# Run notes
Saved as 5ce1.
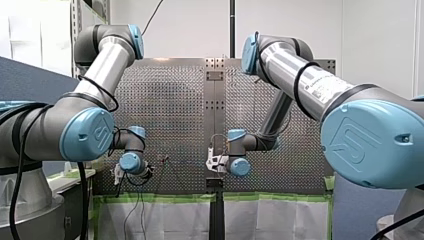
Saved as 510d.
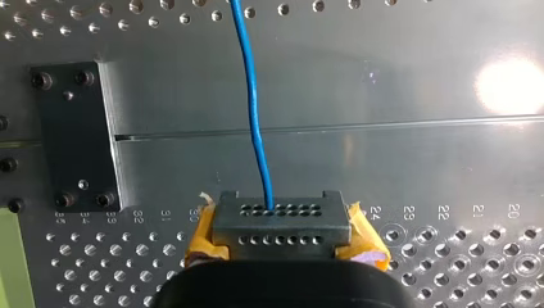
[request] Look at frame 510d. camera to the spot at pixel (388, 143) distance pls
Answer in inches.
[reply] 9.2 inches
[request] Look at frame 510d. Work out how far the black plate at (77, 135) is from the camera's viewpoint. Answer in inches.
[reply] 10.1 inches
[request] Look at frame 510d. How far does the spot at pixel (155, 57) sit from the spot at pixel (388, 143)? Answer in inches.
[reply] 6.0 inches
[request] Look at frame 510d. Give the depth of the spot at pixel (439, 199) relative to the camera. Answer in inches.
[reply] 9.3 inches
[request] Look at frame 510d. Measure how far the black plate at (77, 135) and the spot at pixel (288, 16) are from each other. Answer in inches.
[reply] 6.2 inches
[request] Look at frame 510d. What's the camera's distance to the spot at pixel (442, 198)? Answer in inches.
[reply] 9.3 inches
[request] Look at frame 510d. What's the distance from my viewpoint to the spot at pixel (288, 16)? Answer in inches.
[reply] 8.9 inches
